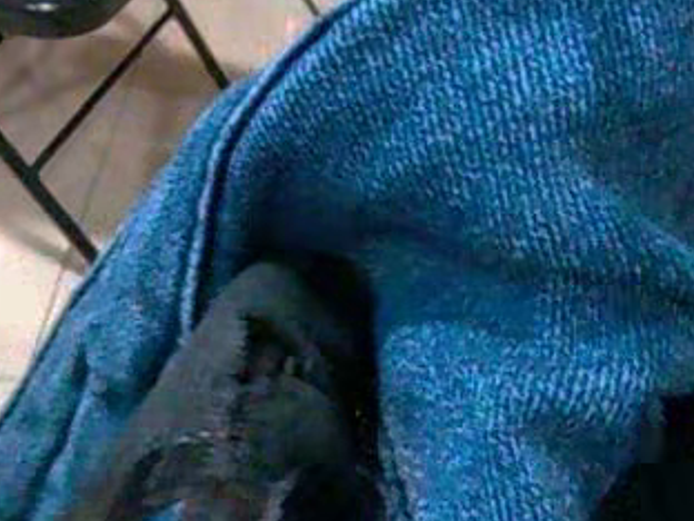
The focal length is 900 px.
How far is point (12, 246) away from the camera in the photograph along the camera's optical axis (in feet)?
3.68

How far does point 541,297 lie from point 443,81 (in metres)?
0.02

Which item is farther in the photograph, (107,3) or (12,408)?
(107,3)

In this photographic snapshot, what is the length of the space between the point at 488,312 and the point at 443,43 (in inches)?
0.92

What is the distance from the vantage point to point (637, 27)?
2.84 inches

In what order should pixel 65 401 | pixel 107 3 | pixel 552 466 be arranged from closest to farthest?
pixel 552 466, pixel 65 401, pixel 107 3

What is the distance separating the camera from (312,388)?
3.04 inches

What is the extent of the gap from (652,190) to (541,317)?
1.7 centimetres

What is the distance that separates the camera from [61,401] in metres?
0.12

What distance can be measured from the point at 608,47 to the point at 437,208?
0.02 meters

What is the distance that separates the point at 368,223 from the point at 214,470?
29 millimetres

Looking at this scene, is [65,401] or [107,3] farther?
[107,3]

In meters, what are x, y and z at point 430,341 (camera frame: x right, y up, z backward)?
(0.008, -0.007, -0.080)

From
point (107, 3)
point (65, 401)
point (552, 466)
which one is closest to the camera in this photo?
point (552, 466)

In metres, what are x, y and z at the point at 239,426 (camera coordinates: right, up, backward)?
(-0.008, -0.013, -0.070)

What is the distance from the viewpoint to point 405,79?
75mm

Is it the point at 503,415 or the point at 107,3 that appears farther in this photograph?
the point at 107,3

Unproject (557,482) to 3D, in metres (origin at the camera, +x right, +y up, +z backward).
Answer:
(0.017, -0.018, -0.072)

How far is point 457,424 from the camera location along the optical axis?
0.245 ft

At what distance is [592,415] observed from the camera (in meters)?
0.07

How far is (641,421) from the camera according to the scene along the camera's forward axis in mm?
74

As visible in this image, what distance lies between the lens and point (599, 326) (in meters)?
0.07

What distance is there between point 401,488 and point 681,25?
0.151 ft
